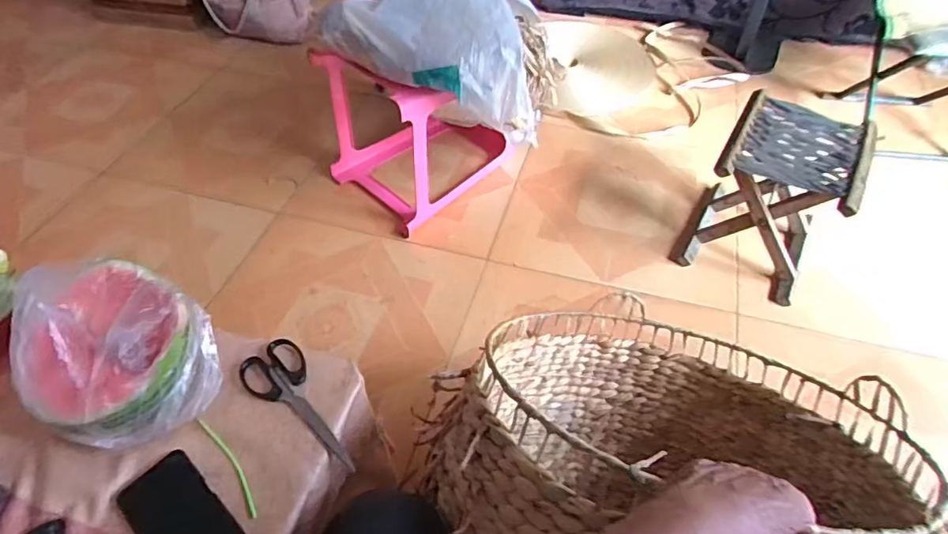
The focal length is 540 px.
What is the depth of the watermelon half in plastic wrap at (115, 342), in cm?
58.2
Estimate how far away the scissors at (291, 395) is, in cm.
64.1
